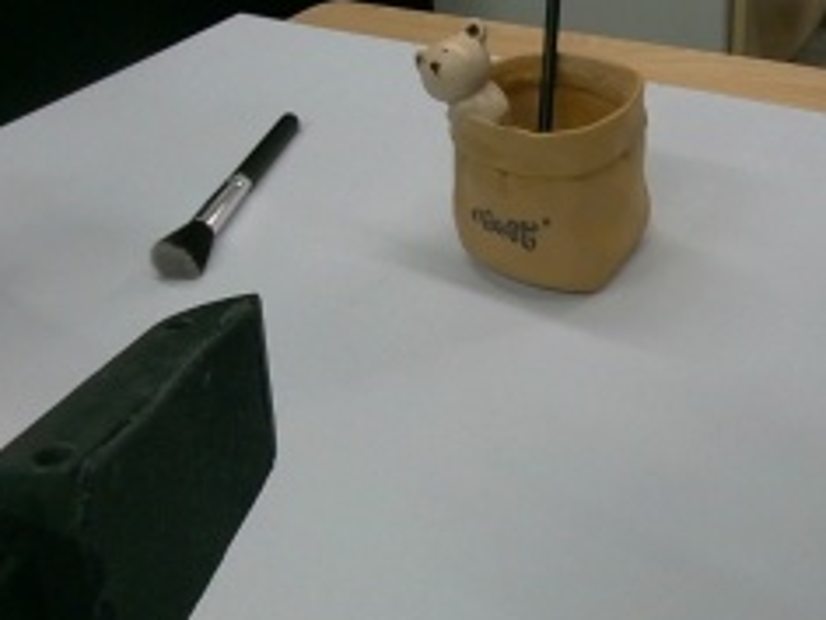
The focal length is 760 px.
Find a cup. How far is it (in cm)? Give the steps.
Position in the image: (551, 187)
Edge pixels: (456, 171), (642, 171)
Apparent span = 642 - 456 = 186 px
Real span ≈ 7.3 cm
Depth = focal length · real span / apparent span = 760 · 7.3 / 186 = 29.8 cm
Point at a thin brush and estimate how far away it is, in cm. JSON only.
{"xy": [183, 250], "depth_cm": 35.4}
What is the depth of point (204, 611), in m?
0.23
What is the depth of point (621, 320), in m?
0.30
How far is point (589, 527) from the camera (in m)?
0.23
